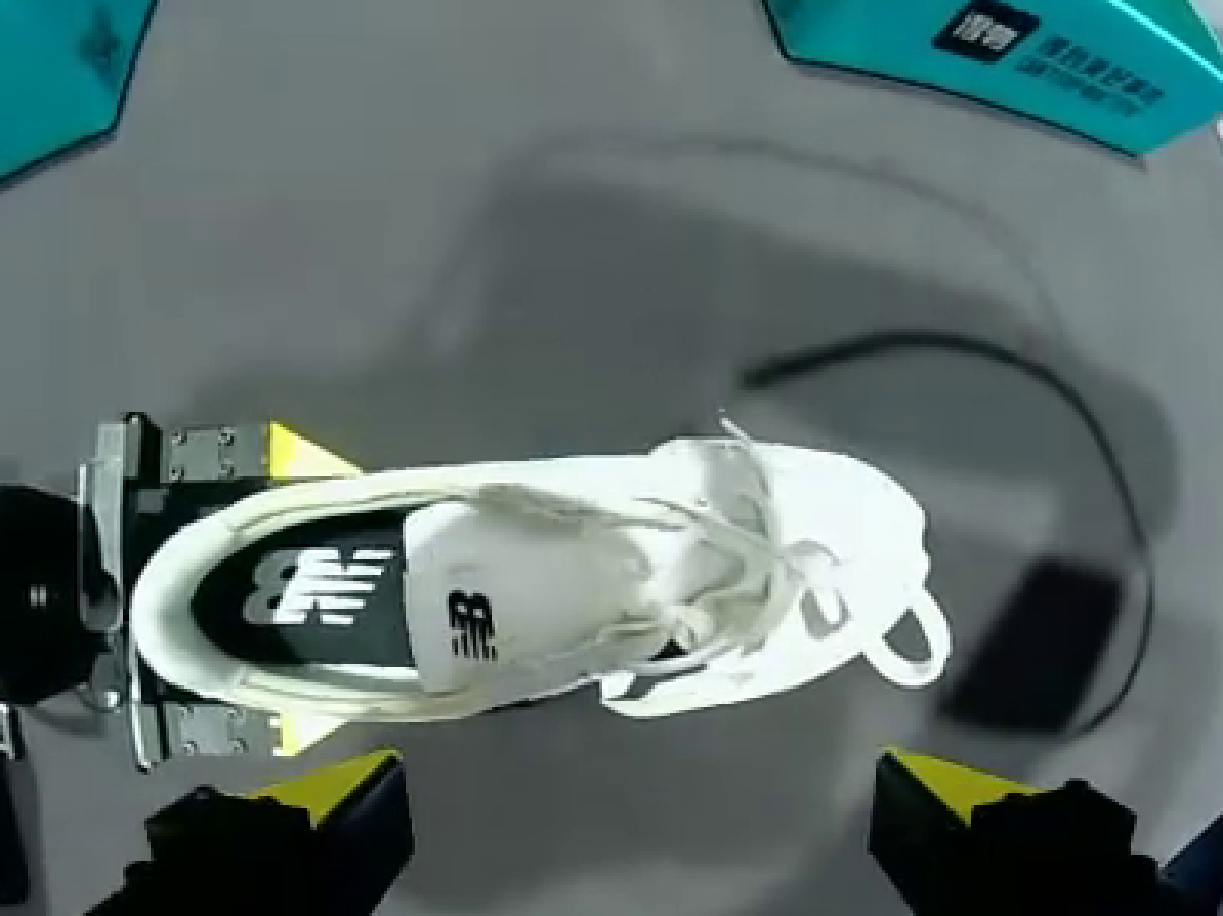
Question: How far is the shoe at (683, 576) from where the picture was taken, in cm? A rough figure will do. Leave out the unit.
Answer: 21

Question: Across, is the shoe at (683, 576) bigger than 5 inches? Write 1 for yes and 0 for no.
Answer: 0

